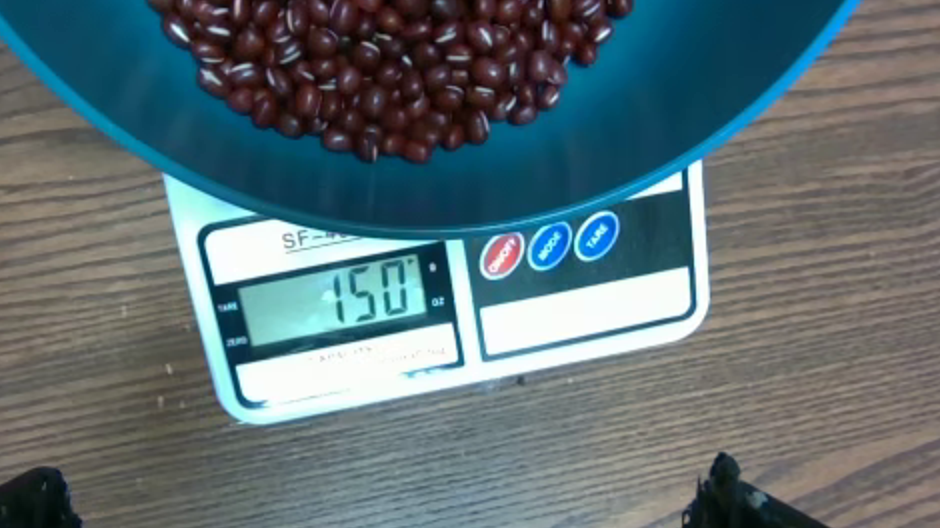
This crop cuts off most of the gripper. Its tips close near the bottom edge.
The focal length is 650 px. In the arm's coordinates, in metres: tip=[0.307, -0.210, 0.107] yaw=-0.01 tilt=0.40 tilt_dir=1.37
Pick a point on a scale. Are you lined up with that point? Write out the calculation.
Scale: pixel (349, 323)
Where the gripper would land: (364, 369)
Offset right in the picture ≈ -0.004 m
Offset up in the picture ≈ 0.014 m
Picture right, in the arm's axes = (cos(yaw), sin(yaw)) = (cos(-0.01), sin(-0.01)) = (1.000, -0.010)
Picture up, in the arm's axes = (-sin(yaw), cos(yaw)) = (0.010, 1.000)
Move = offset right × picture right + offset up × picture up = -0.004 × (1.000, -0.010) + 0.014 × (0.010, 1.000) = (-0.004, 0.014) m
Goal = tip + move = (0.307, -0.210) + (-0.004, 0.014) = (0.303, -0.196) m
Distance to move = √((-0.004)² + 0.014²) = 0.015 m
Lined up (within 0.02 m)? 0.015 < 0.02, so yes
